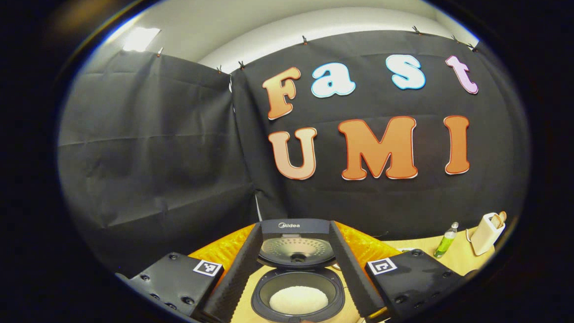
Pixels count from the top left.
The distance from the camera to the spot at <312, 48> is 75 cm.
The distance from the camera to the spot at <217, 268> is 7 cm.
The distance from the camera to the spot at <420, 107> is 48 cm.
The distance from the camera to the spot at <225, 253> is 9 cm.
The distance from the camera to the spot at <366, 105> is 63 cm.
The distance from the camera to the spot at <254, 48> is 107 cm.
